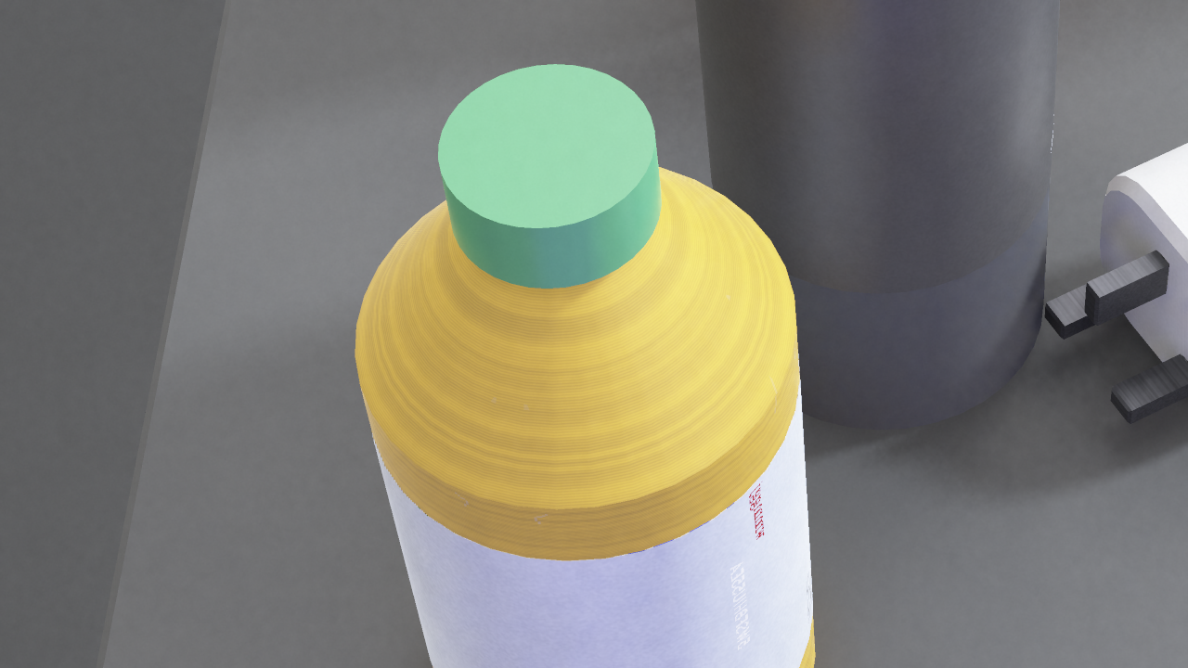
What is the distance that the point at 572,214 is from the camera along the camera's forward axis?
1.275 feet

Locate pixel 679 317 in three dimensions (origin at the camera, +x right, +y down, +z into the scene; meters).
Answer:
(0.012, -0.002, 0.407)

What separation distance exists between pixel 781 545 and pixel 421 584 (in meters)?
0.057

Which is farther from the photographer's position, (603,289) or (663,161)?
(663,161)

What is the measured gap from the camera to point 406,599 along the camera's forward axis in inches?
20.17

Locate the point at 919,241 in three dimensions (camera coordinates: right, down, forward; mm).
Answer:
(54, -15, 484)

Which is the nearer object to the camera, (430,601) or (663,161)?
(430,601)

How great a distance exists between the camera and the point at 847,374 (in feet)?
1.686

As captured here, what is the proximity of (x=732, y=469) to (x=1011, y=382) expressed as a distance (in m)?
0.127

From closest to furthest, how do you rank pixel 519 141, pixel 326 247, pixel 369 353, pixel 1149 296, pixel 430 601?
pixel 519 141, pixel 369 353, pixel 430 601, pixel 1149 296, pixel 326 247

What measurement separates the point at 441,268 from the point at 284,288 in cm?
15.3

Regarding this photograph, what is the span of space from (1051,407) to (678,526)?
0.425 feet

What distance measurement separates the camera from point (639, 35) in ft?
1.941

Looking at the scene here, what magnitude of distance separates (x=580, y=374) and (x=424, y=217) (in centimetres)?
4.8

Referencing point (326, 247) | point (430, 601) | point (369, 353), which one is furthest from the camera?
point (326, 247)

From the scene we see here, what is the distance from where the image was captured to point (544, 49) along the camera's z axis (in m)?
0.592

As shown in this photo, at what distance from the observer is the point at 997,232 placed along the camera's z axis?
49.1 cm

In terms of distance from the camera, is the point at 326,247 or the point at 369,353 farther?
the point at 326,247

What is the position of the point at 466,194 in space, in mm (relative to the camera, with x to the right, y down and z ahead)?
(-17, -19, 392)

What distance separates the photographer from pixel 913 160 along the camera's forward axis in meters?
0.467

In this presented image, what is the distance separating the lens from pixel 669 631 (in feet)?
1.436

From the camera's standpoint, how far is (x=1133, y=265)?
0.506 metres
